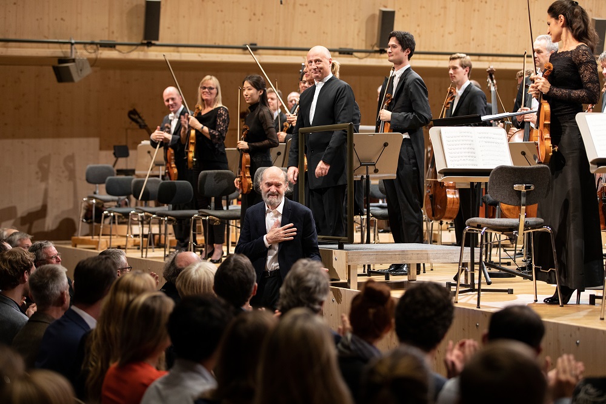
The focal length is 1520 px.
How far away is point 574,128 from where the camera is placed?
921cm

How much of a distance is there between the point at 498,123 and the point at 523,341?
892 centimetres

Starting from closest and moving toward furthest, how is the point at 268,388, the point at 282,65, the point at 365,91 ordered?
the point at 268,388
the point at 282,65
the point at 365,91

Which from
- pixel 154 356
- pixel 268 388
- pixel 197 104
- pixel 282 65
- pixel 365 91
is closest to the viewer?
pixel 268 388

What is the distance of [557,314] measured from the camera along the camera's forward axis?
8500 mm

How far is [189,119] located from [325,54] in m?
3.49

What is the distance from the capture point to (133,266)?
1540 cm

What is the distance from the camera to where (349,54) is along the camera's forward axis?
22547 mm

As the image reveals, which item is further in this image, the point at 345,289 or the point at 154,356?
the point at 345,289

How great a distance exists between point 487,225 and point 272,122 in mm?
4616

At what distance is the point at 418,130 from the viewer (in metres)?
12.5

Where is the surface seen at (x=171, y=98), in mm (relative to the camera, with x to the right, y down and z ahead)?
(-1392, -1096, 16172)

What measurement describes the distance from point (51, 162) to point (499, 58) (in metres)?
7.25

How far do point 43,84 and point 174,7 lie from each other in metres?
3.23

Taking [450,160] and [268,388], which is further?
[450,160]

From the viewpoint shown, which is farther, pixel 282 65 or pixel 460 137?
pixel 282 65

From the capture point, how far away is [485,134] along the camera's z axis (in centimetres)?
1080

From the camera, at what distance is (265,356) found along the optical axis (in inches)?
142

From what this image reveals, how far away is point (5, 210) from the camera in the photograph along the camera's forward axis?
2364 centimetres

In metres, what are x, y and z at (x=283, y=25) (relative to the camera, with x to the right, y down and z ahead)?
(-0.28, -2.60, 22.44)

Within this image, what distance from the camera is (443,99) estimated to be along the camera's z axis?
26.8 metres

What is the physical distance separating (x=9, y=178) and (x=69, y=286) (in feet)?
48.0

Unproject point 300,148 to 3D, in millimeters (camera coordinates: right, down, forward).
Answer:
(-16, -392, 11148)
